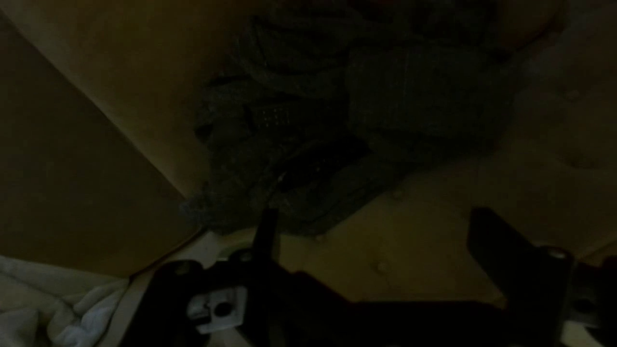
Question: Tell me how far into the scene point (168,130) sits, measured from the camera. [centimeters]
Answer: 64.9 centimeters

Question: Which is more close to camera, point (146,89) or point (449,280)?
Answer: Point (449,280)

Question: Need depth of point (238,46) from the camera. [centimeters]
Answer: 49.3 centimeters

Question: Which is the far one, point (183,159) or point (218,52)?
Answer: Point (183,159)

Question: Let me check the distance from point (168,130) to point (183,159). [centimeters]
Answer: 6.4 centimeters

Question: how far is it point (238,46) to point (218,52)
[centimeters]
Answer: 9.1 centimeters

Question: Report the depth value at point (476,246). [centimeters]
Answer: 15.9 centimeters

